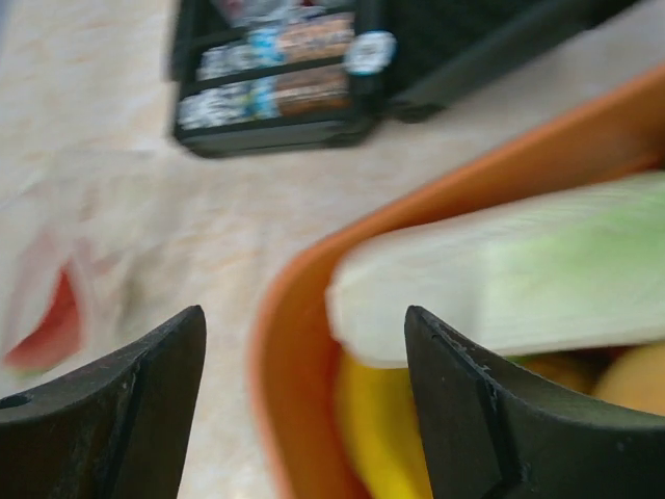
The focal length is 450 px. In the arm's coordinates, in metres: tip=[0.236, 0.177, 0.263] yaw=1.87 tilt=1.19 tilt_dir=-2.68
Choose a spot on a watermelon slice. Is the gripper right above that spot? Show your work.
Watermelon slice: pixel (55, 340)
Where the gripper would land: (370, 338)
Gap right in the picture ≈ -0.350 m
Gap up in the picture ≈ 0.019 m
Picture right, in the arm's axes = (cos(yaw), sin(yaw)) = (cos(1.87), sin(1.87)) = (-0.295, 0.956)
Picture up, in the arm's axes = (-sin(yaw), cos(yaw)) = (-0.956, -0.295)
Move = gap right · picture right + gap up · picture up = -0.350 · (-0.295, 0.956) + 0.019 · (-0.956, -0.295) = (0.085, -0.340) m
New position = tip + move = (0.236, 0.177) + (0.085, -0.340) = (0.321, -0.163) m
Distance to move = √(0.085² + (-0.340)²) = 0.350 m
Lined up (within 0.02 m)? 0.350 ≥ 0.02, so no
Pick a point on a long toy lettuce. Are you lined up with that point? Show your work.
Long toy lettuce: pixel (615, 262)
Where the gripper would land: (370, 338)
Gap right in the picture ≈ 0.110 m
Gap up in the picture ≈ 0.027 m
Picture right, in the arm's axes = (cos(yaw), sin(yaw)) = (cos(1.87), sin(1.87)) = (-0.295, 0.956)
Picture up, in the arm's axes = (-sin(yaw), cos(yaw)) = (-0.956, -0.295)
Move = gap right · picture right + gap up · picture up = 0.110 · (-0.295, 0.956) + 0.027 · (-0.956, -0.295) = (-0.058, 0.097) m
New position = tip + move = (0.236, 0.177) + (-0.058, 0.097) = (0.178, 0.274) m
Distance to move = √((-0.058)² + 0.097²) = 0.113 m
Lined up (within 0.02 m)? 0.113 ≥ 0.02, so no
